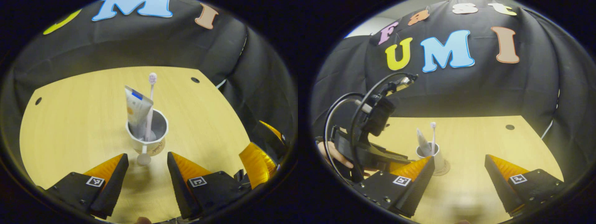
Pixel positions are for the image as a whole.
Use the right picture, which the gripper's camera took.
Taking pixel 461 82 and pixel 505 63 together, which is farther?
pixel 461 82

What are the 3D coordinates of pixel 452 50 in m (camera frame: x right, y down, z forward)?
(0.020, -0.410, 0.483)

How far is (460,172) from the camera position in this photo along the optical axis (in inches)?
11.15

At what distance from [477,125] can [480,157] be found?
0.802 feet

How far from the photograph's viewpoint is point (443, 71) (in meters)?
0.566

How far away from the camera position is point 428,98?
678 mm

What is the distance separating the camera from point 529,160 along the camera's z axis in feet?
0.779

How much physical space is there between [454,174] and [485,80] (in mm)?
535

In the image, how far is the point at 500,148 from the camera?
0.350 m

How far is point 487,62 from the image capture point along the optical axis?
45.0cm

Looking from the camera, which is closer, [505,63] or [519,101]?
[505,63]

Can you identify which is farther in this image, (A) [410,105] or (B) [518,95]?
(A) [410,105]

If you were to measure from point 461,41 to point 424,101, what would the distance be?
51.6 cm

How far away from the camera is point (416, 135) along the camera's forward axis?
1.738 feet

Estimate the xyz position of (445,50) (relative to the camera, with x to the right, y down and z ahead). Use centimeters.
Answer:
(-2.1, -42.1, 49.8)

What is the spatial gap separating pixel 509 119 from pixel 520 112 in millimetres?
96

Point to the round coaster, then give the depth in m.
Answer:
(445, 169), 0.301 m

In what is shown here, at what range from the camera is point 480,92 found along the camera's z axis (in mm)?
549
